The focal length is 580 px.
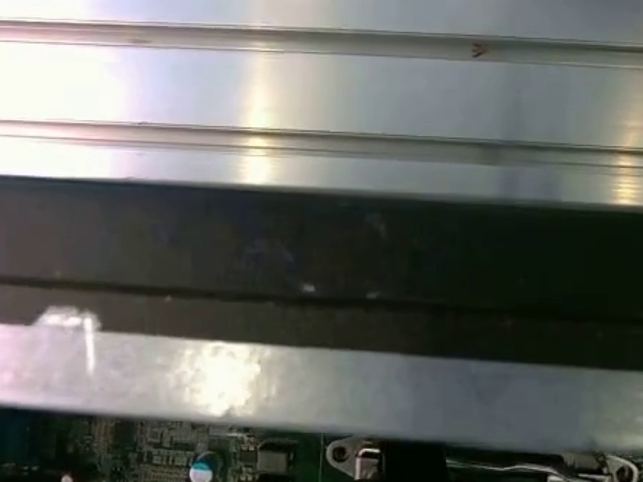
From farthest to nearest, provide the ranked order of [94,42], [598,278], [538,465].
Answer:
[94,42], [538,465], [598,278]

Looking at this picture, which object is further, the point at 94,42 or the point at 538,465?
the point at 94,42

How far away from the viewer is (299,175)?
0.23 metres

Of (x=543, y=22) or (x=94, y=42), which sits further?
(x=94, y=42)

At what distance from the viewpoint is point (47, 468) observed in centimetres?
20.5

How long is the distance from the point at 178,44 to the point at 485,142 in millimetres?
126

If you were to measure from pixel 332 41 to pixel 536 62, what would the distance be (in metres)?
0.08

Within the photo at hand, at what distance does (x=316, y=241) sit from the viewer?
44 mm

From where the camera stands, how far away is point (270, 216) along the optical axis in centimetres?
4.5

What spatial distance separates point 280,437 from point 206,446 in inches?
1.01

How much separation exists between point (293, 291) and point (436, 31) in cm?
19.7

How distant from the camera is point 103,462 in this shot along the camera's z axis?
0.671 feet

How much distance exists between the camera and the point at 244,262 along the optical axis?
0.05 metres

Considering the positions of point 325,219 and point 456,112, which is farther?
point 456,112

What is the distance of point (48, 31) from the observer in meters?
0.24

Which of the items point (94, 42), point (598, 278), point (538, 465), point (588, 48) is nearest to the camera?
point (598, 278)

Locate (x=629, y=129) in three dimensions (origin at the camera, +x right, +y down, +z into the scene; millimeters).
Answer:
(117, -43, 208)

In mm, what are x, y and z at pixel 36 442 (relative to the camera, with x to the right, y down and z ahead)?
(-96, 68, 204)

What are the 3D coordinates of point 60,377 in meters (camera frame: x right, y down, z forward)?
(-0.021, 0.011, 0.048)

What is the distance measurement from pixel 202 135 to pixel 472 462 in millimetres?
156

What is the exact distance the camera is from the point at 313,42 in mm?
224

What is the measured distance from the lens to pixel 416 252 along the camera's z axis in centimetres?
4.1

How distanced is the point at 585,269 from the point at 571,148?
191mm
